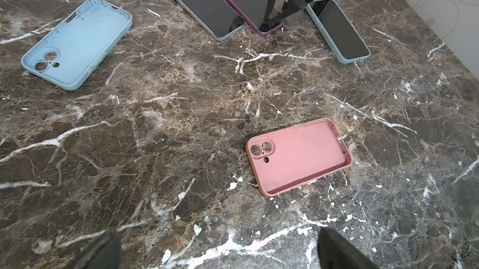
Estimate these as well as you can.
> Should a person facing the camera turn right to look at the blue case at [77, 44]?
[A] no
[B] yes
[B] yes
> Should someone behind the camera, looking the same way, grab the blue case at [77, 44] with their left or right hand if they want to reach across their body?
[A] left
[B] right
[B] right
